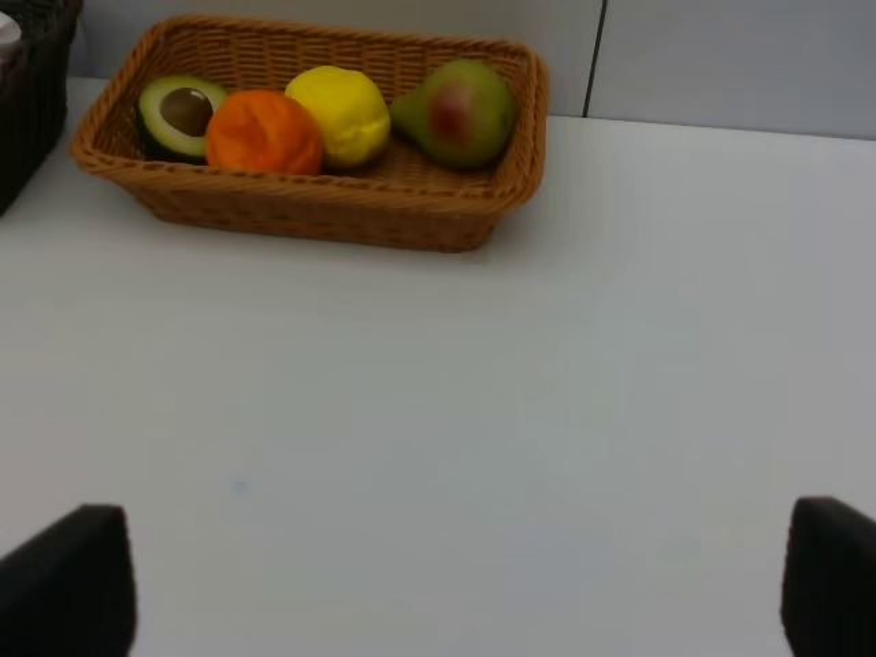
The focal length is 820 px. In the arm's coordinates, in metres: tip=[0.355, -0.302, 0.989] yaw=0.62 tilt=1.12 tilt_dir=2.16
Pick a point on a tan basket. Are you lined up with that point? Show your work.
Tan basket: at (316, 208)
Where the gripper would land if it went straight down: below the picture
Gap right in the picture ~ -0.062 m
Gap up in the picture ~ 0.332 m
Picture right, in the arm's axes = (cos(yaw), sin(yaw)) = (cos(0.62), sin(0.62)) = (0.814, 0.581)
Picture up, in the arm's axes = (-sin(yaw), cos(yaw)) = (-0.581, 0.814)
Move = gap right * picture right + gap up * picture up = -0.062 * (0.814, 0.581) + 0.332 * (-0.581, 0.814) = (-0.243, 0.234) m
Goal = tip + move = (0.355, -0.302) + (-0.243, 0.234) = (0.112, -0.068) m
Distance to move = sqrt((-0.243)**2 + 0.234**2) = 0.337 m
Lined up (within 0.02 m)? 0.337 >= 0.02, so no
